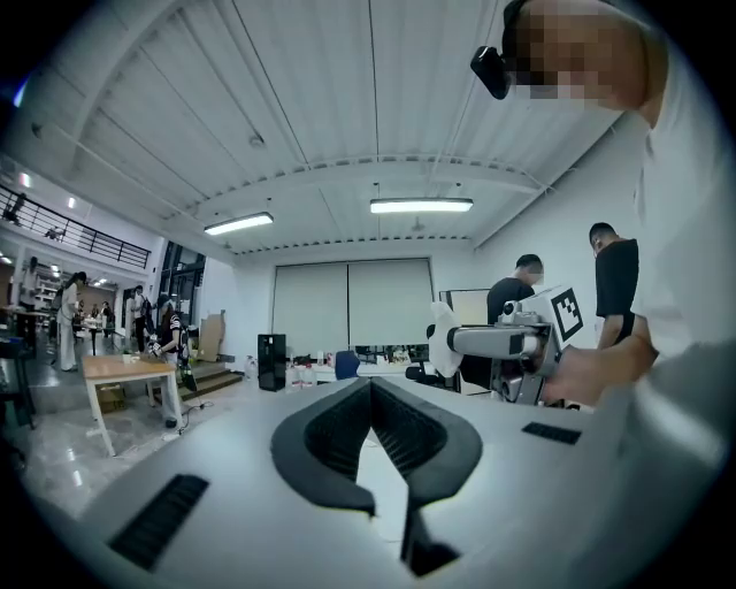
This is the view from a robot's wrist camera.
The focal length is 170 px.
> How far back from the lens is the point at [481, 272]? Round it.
3.37 m
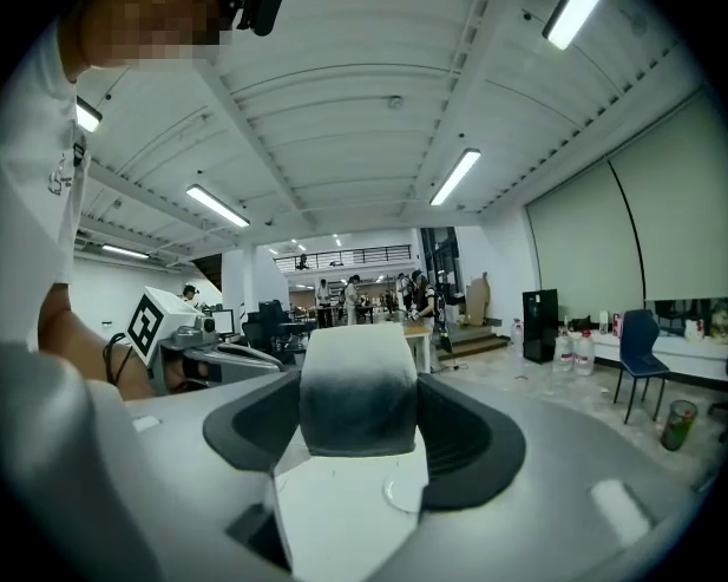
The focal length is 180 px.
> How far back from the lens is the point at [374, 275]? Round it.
5.27 m
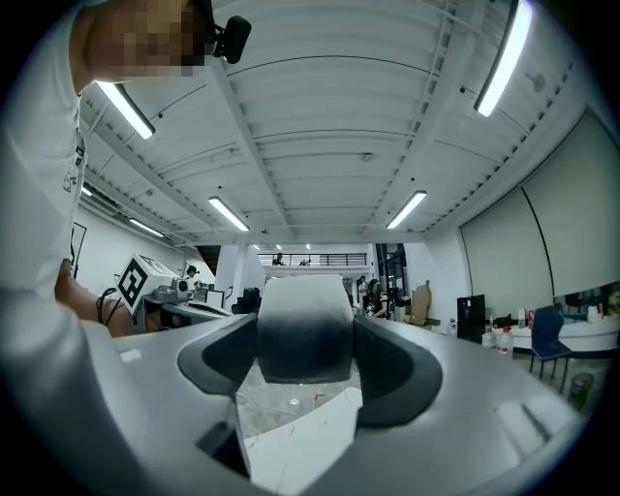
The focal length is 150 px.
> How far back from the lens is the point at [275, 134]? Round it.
1.41 m
